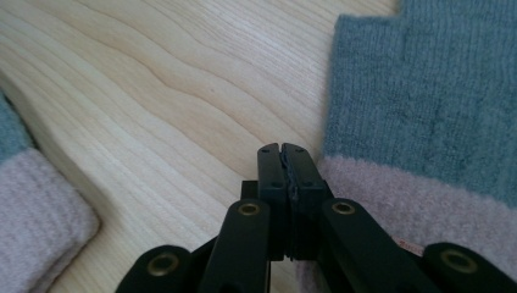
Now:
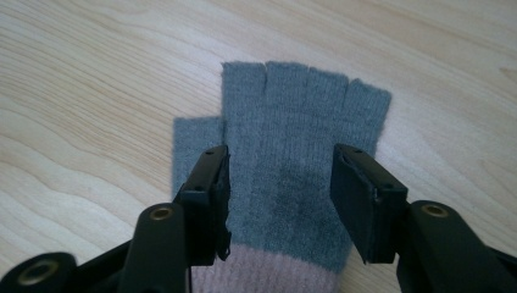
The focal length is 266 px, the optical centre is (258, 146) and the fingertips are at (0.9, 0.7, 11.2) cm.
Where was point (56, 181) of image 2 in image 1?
[172, 76]
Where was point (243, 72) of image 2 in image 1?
out of view
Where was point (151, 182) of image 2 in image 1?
[291, 94]
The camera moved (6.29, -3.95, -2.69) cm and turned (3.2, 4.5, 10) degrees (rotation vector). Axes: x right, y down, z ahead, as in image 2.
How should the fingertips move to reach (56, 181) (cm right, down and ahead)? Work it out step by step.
Match in image 1: (172, 76)
Lens distortion: small
Without the rotation = (172, 76) rotated by (-3.2, -4.5, -10) degrees = (140, 108)
Parallax in x = 140 - 56 = 84 px
Pixels from centre = 140 - 258 = -118 px
Depth = (focal length * move right - pixels from centre * move ahead) / parallax = (266 * 6.29 - (-118) * (-2.69)) / 84 = (1673.14 - 317.42) / 84 = 1355.72 / 84 = 16.1 cm
Right of the camera = (x - centre x) * depth / focal length = (56 - 258) * 16.1 / 266 = -12.2 cm
Down from the camera = (y - centre y) * depth / focal length = (181 - 146) * 16.1 / 266 = 2.1 cm
From the fingertips = (right, down, depth) - fingertips = (-12.2, 2.1, 16.1) - (0.9, 0.7, 11.2) = (-13.1, 1.4, 4.9) cm
Between the fingers? no
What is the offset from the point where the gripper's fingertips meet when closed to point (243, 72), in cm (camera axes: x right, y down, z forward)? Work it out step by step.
Match in image 1: out of view, so can't triangulate
Estimated depth ≈ 16.1 cm
Right of the camera = (x - centre x) * depth / focal length = (243 - 258) * 16.1 / 266 = -0.9 cm
Down from the camera = (y - centre y) * depth / focal length = (72 - 146) * 16.1 / 266 = -4.5 cm
From the fingertips = (right, down, depth) - fingertips = (-0.9, -4.5, 16.1) - (0.9, 0.7, 11.2) = (-1.8, -5.2, 4.9) cm
Between the fingers? no
